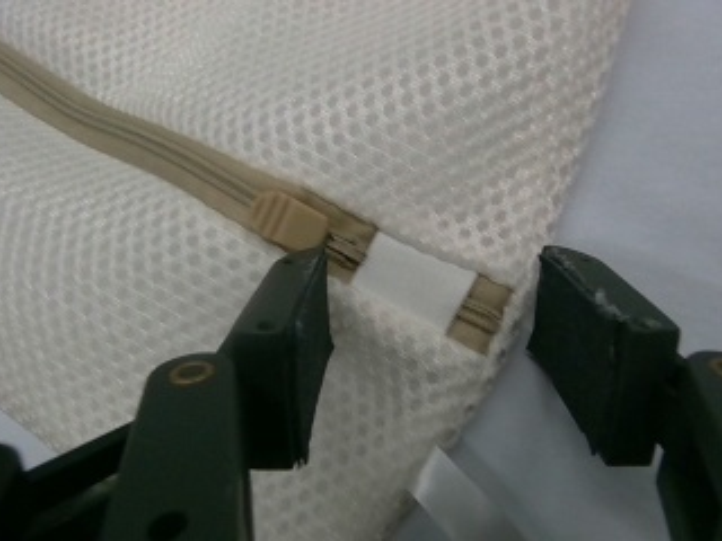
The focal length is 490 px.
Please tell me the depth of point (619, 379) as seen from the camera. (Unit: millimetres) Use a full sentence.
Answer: Relative to the camera, point (619, 379) sits at a depth of 68 mm.
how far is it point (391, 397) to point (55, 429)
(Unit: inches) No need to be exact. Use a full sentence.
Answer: As the crow flies, point (391, 397) to point (55, 429) is 3 in.
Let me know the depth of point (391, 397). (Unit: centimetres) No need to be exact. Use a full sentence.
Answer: The distance between the lens and point (391, 397) is 10 cm.
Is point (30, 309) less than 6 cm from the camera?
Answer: No
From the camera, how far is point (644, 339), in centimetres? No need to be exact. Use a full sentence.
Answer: The distance between the lens and point (644, 339) is 7 cm.
